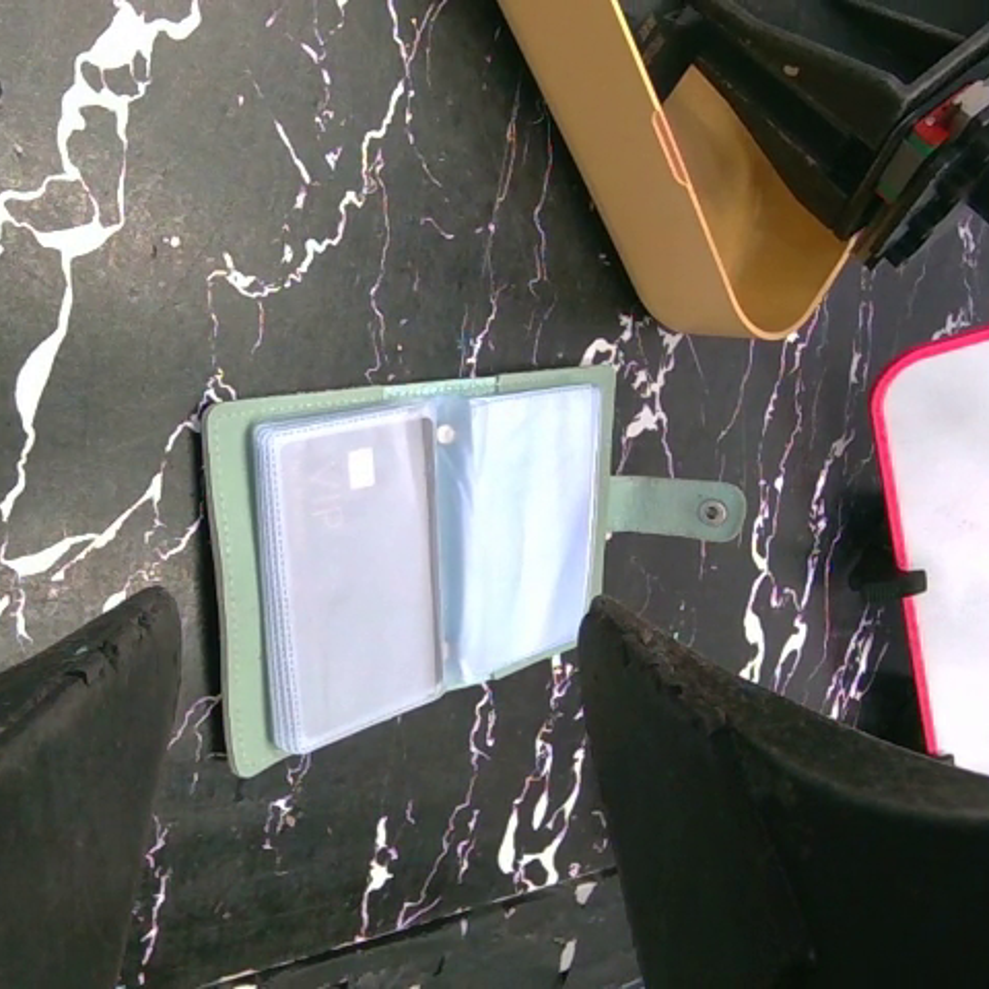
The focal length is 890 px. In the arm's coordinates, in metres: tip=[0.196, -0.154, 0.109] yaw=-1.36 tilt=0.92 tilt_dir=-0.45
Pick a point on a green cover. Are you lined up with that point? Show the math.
Green cover: pixel (645, 505)
Spot straight below the gripper: (139, 513)
Gap right in the image ≈ 0.188 m
Gap up in the image ≈ -0.019 m
Image right, in the arm's axes = (cos(yaw), sin(yaw)) = (cos(-1.36), sin(-1.36)) = (0.209, -0.978)
Image up, in the arm's axes = (-sin(yaw), cos(yaw)) = (0.978, 0.209)
Move = gap right * image right + gap up * image up = 0.188 * (0.209, -0.978) + (-0.019) * (0.978, 0.209) = (0.021, -0.188) m
New position = tip + move = (0.196, -0.154) + (0.021, -0.188) = (0.217, -0.342) m
Distance to move = sqrt(0.021^2 + (-0.188)^2) = 0.189 m
Lined up (within 0.02 m)? 0.189 >= 0.02, so no
